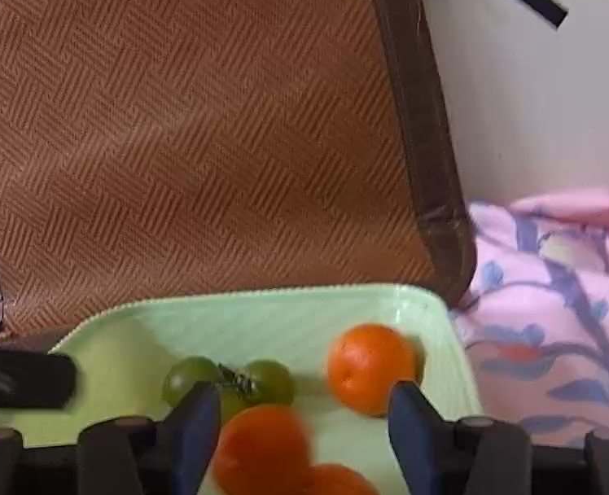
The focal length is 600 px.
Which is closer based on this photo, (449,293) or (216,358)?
(216,358)

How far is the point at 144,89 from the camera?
1.279 ft

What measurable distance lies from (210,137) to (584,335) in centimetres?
26.1

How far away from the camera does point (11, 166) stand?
1.322 feet

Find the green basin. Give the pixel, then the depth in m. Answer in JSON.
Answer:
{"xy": [446, 324], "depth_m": 0.237}

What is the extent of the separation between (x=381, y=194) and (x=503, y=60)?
0.135 metres

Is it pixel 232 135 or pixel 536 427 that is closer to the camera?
pixel 536 427

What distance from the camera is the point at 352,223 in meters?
0.420

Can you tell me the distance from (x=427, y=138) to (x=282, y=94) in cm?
10.1

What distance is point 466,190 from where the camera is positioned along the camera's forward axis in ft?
1.435

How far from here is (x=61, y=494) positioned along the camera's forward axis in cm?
8.1

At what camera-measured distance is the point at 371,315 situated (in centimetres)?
28.2

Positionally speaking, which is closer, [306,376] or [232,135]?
[306,376]

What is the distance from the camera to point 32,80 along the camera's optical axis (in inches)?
15.25

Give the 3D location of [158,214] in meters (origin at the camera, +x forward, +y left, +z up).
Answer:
(0.414, 0.101, 0.023)

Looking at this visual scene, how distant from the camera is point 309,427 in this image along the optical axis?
26.2cm

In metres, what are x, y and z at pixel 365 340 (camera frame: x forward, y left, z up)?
(0.256, -0.026, -0.040)

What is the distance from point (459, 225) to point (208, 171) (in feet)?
0.579
